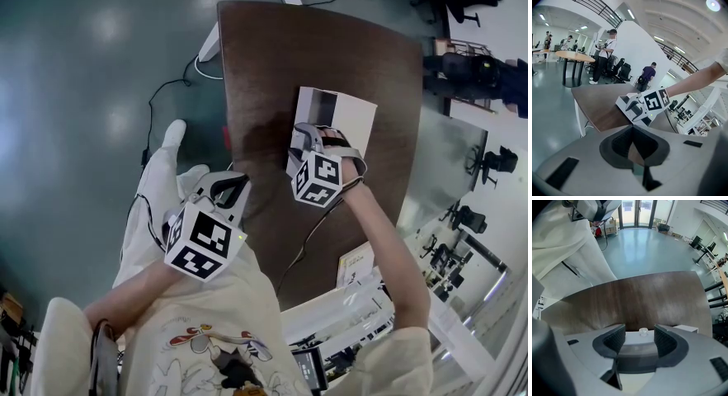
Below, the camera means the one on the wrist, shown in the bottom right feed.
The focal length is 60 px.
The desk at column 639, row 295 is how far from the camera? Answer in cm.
about 15.7 cm

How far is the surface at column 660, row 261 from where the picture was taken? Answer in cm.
about 91.1 cm

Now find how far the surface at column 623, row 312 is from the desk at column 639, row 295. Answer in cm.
about 6.3 cm

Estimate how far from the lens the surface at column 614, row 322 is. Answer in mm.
about 146 mm

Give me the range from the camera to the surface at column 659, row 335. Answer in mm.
about 80 mm

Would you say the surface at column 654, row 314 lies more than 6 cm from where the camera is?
yes

